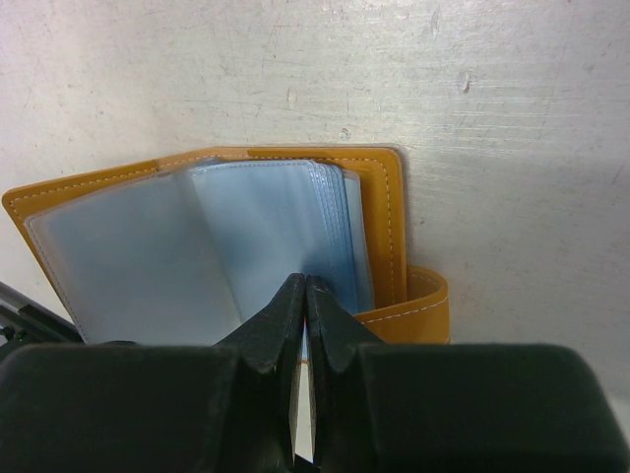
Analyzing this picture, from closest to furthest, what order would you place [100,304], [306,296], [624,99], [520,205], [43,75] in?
[624,99] < [520,205] < [306,296] < [100,304] < [43,75]

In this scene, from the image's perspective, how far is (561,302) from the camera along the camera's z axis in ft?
0.357

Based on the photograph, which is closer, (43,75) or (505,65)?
(505,65)

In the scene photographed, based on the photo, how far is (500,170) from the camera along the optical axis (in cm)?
10.2

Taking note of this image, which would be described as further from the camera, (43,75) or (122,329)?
(43,75)

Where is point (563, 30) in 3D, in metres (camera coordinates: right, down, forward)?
(0.053, -0.044, 0.082)

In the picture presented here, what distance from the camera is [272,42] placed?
0.120 m

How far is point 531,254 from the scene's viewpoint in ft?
0.352

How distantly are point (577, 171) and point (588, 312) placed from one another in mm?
41

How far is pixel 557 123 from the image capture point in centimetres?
9.0

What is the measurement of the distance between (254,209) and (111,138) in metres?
0.095

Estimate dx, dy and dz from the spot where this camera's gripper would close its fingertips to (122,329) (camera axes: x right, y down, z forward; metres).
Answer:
(-0.078, 0.021, 0.014)

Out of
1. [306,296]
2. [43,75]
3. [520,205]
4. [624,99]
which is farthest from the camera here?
[43,75]

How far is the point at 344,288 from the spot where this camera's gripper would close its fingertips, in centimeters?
1.6

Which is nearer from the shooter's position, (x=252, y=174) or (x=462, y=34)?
(x=462, y=34)

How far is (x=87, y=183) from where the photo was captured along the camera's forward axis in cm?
15.6

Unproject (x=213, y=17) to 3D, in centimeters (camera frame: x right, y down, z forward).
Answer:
(-3.3, -7.2, 12.7)

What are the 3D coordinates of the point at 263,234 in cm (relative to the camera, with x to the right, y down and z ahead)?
(-2.0, 0.0, 15.4)

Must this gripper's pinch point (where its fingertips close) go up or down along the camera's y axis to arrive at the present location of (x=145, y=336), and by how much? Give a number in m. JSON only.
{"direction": "down", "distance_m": 0.026}

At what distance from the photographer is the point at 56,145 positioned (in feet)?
0.731

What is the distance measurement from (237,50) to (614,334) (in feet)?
0.463

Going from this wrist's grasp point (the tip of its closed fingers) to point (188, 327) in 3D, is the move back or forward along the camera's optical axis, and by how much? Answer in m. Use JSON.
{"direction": "forward", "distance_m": 0.032}

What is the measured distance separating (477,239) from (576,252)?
0.081 ft

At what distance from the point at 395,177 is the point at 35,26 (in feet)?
0.611

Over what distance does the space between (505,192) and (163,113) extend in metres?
0.134

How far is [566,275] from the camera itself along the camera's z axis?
0.105 m

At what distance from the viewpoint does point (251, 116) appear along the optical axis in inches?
5.41
